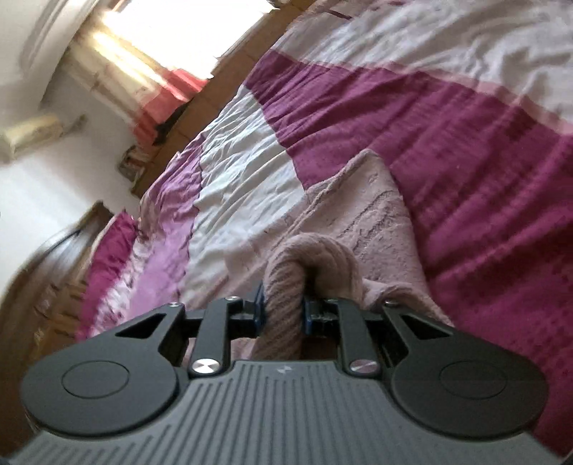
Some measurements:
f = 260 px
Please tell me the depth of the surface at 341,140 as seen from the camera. 27.5 centimetres
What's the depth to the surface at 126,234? 125.1 centimetres
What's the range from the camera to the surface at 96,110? 219.4 centimetres
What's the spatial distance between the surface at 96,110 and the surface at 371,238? 318.8 centimetres
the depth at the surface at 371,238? 15.6 centimetres
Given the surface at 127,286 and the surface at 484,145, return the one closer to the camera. the surface at 484,145
